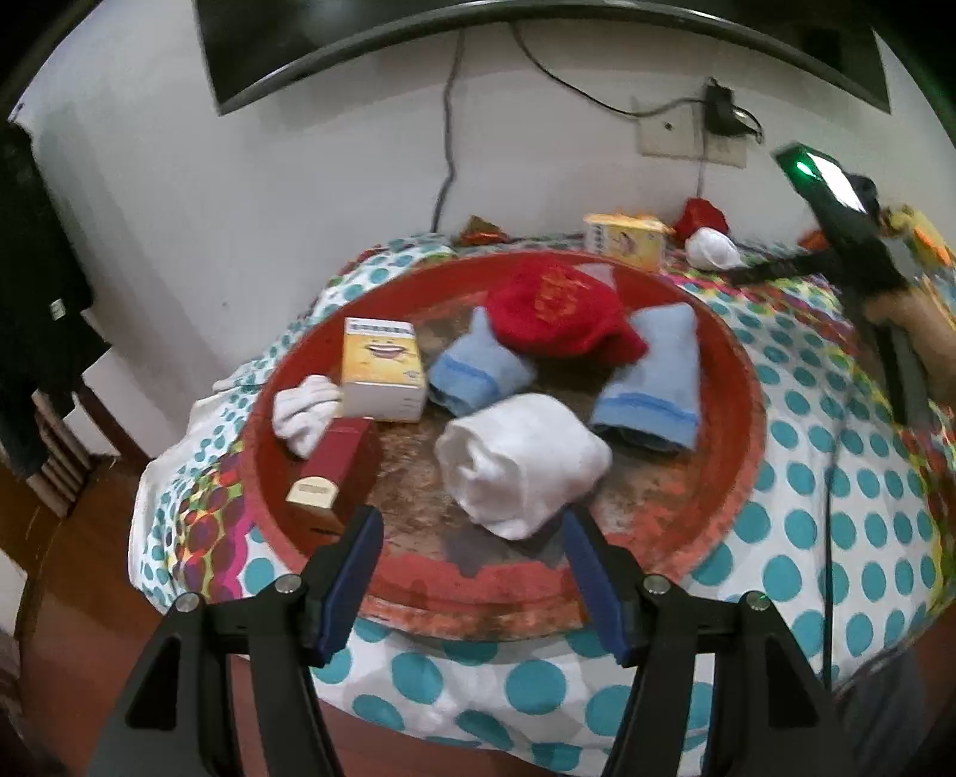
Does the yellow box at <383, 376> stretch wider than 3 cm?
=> yes
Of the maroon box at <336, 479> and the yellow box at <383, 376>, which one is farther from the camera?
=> the yellow box
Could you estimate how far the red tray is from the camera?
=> 15.5 cm
